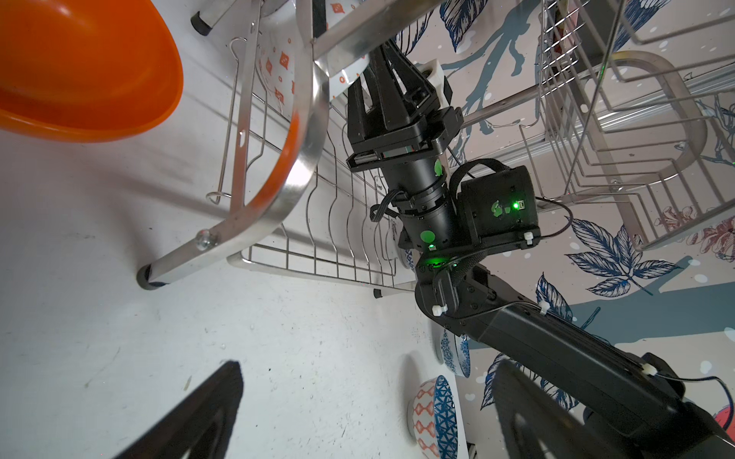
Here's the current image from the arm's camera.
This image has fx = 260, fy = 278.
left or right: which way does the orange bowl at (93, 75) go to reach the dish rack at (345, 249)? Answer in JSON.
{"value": "right"}

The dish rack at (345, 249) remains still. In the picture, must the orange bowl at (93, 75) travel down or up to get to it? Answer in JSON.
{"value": "down"}

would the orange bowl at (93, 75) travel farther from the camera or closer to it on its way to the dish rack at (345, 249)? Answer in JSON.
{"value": "farther"}

